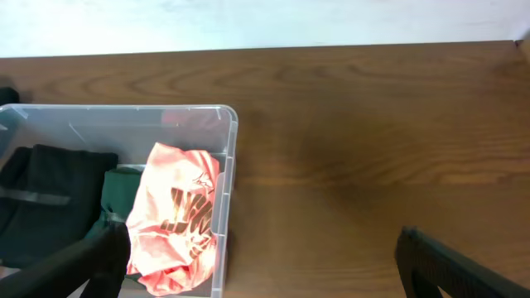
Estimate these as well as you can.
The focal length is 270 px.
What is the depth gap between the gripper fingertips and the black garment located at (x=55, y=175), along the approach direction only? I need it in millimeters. about 273 millimeters
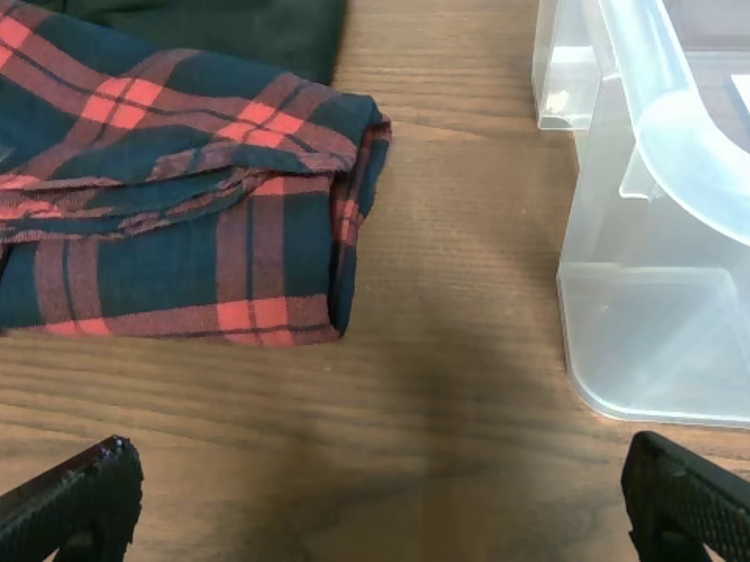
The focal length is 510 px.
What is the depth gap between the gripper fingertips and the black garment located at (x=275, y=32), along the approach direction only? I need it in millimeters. about 253 millimeters
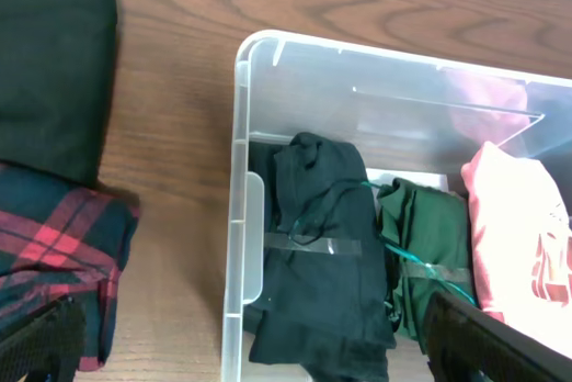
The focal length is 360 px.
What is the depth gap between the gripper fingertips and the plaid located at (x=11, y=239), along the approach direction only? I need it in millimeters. about 140 millimeters
